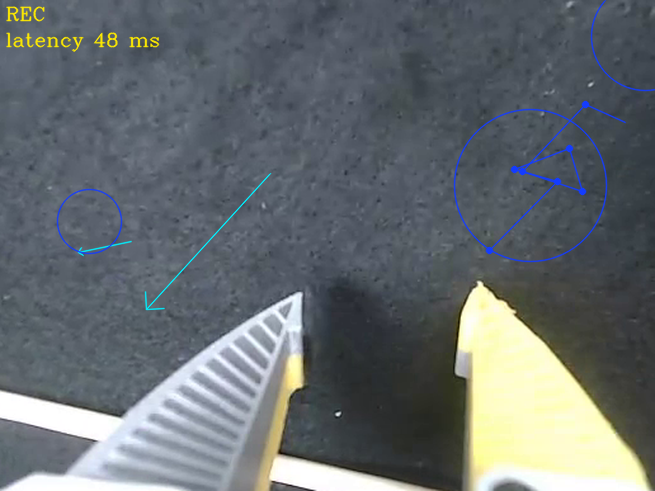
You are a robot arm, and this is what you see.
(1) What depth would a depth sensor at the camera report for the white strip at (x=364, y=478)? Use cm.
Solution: 14.3 centimeters
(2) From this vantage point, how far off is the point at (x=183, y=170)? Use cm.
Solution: 12.8 centimeters
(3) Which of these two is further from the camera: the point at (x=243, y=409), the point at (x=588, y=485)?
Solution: The point at (x=243, y=409)
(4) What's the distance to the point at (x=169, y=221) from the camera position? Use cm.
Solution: 13.2 centimeters
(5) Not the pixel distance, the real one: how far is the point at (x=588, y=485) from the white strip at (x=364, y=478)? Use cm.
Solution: 7.7 centimeters
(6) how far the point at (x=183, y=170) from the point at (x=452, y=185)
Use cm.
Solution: 5.9 centimeters
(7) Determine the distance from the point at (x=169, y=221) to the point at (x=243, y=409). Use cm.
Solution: 5.4 centimeters
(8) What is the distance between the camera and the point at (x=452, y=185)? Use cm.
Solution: 12.3 centimeters
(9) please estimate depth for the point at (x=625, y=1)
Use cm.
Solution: 11.0 centimeters
